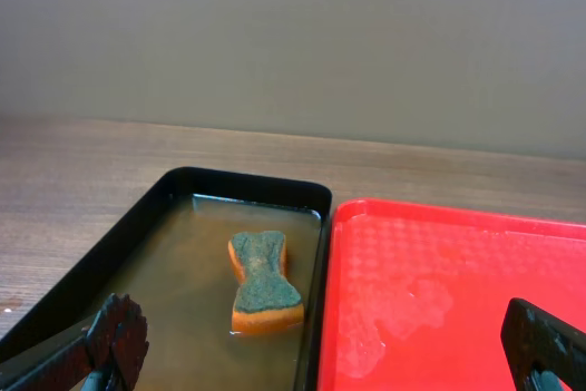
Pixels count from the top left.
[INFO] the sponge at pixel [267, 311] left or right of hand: left
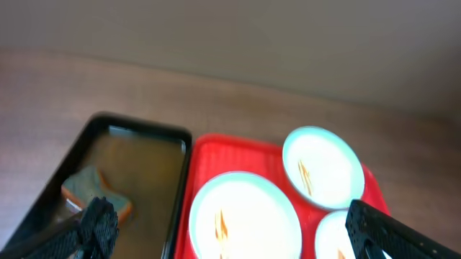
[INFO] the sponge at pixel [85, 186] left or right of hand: left
